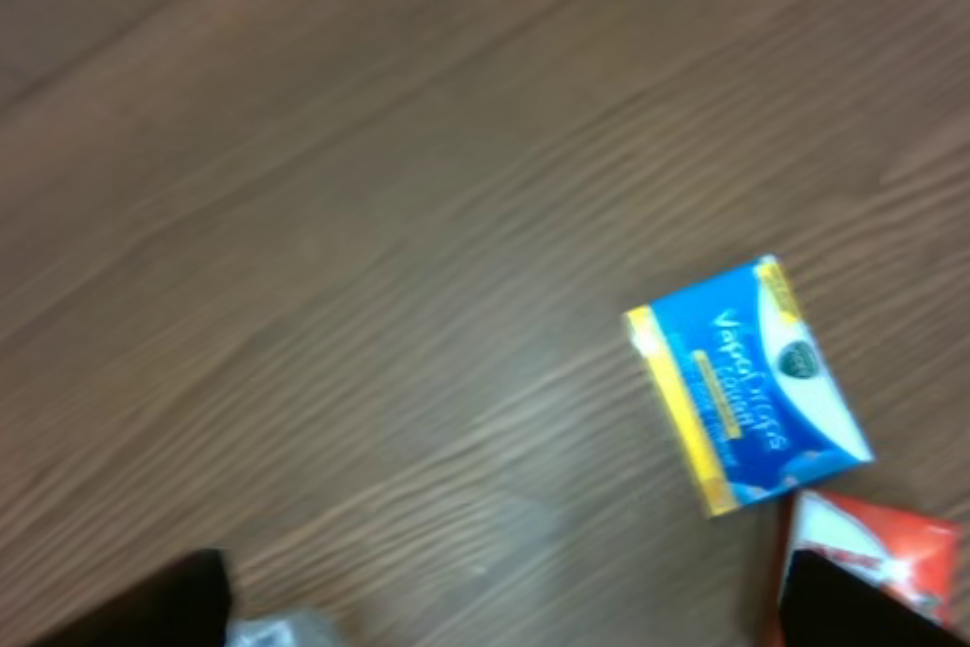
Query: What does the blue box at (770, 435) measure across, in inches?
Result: Roughly 3.1 in.
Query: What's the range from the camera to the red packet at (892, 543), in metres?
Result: 0.294 m from the camera.
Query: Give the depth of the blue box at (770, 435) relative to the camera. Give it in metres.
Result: 0.312 m from the camera.
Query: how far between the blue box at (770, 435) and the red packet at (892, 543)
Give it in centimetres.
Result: I'd say 7.1 cm.
